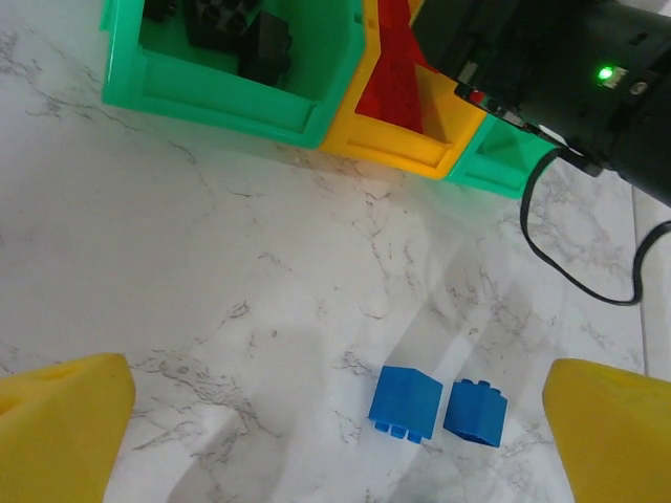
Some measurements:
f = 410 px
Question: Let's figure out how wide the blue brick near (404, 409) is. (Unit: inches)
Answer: approximately 1.7 in

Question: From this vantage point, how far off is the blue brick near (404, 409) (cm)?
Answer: approximately 26.4 cm

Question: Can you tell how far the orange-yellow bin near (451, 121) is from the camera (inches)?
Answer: approximately 12.4 in

